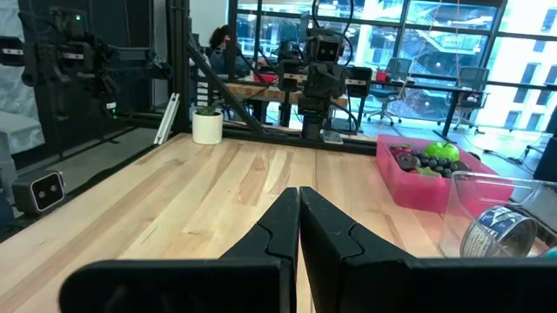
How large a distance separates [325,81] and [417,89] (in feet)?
15.780

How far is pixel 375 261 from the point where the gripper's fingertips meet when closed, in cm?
5.3

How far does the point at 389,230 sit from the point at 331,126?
0.463m

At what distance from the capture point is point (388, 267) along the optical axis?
0.141 feet

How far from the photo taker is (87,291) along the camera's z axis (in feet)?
0.114

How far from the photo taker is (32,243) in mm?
330

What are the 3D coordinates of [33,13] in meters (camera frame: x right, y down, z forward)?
(-1.787, -1.033, 2.059)

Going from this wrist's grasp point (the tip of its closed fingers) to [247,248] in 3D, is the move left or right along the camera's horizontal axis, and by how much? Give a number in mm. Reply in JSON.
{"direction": "left", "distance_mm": 17}

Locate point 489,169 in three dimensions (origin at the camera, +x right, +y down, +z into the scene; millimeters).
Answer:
(411, 29, 542)

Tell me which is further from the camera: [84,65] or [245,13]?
[245,13]

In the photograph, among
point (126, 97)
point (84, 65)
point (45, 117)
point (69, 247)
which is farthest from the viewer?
point (45, 117)

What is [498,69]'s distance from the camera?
446.1 cm

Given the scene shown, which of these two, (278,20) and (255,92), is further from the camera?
(278,20)

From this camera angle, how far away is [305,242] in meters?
0.096

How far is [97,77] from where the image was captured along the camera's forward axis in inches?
29.83

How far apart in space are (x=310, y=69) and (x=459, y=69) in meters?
5.014

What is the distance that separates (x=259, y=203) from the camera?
1.526ft

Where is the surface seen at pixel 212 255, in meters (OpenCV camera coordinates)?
(-0.078, 0.122, 0.342)

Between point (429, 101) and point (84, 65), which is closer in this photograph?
point (84, 65)

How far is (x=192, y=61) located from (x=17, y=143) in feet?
7.451

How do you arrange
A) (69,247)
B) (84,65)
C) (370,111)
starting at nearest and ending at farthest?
(69,247) < (84,65) < (370,111)

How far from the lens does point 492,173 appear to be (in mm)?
521

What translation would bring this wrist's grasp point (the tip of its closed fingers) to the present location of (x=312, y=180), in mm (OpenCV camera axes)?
(61, 34, 464)

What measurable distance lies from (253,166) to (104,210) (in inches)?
11.38

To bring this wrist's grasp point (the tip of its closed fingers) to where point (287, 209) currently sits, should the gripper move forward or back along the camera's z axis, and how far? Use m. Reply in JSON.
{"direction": "back", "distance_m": 0.025}

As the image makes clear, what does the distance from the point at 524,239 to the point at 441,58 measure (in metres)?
5.100

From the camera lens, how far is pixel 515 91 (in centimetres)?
449.5
